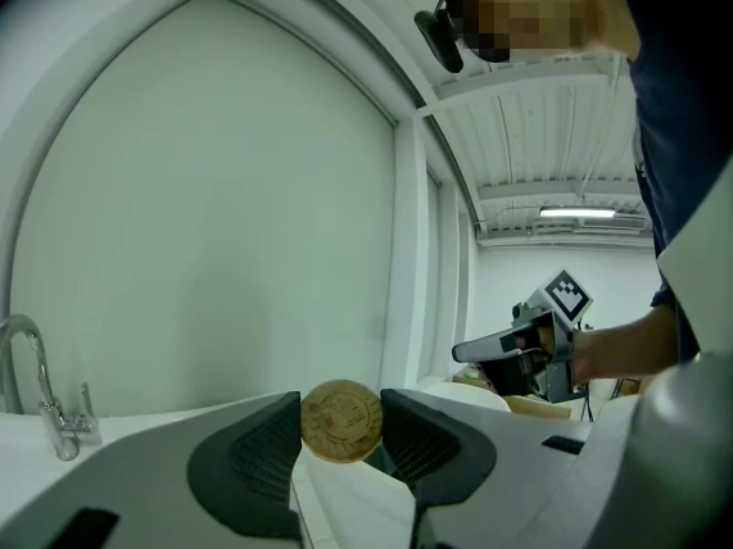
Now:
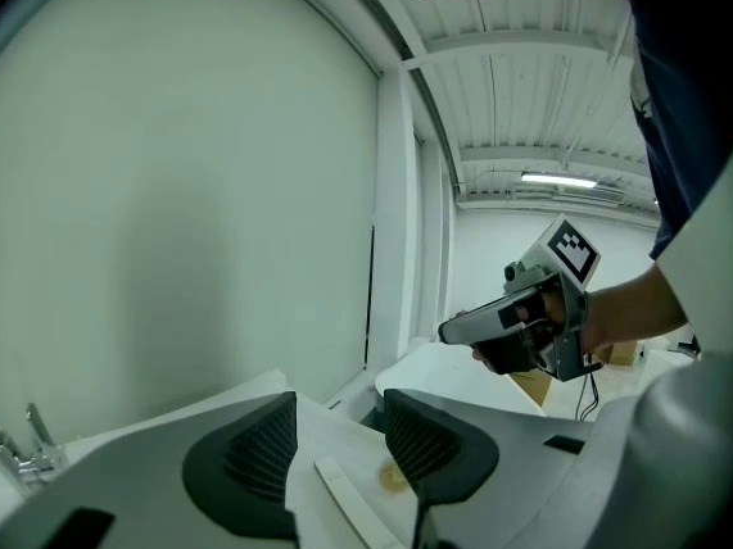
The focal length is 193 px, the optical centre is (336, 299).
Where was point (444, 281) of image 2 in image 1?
[462, 319]
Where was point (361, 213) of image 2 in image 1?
[372, 255]
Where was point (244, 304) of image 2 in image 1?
[259, 332]
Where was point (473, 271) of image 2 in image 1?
[493, 308]
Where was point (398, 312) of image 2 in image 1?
[404, 349]
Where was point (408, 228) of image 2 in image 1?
[417, 270]
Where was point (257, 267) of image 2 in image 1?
[272, 302]
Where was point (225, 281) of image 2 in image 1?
[245, 312]
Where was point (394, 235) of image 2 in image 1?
[404, 276]
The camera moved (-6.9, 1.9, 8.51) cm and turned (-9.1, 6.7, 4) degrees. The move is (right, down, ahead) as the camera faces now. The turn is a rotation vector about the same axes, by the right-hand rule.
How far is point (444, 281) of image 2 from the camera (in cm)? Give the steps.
Same point in image 1: (462, 319)
Lens distortion: too large to triangulate
Estimated depth ≈ 242.6 cm
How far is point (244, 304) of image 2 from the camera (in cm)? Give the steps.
Same point in image 1: (259, 332)
Lens distortion: small
Corrected for the turn = (259, 332) rotated by (9.1, -6.7, -4) degrees = (235, 308)
Parallax in x = 235 - 244 = -9 px, too small to triangulate
Estimated depth ≈ 49.0 cm
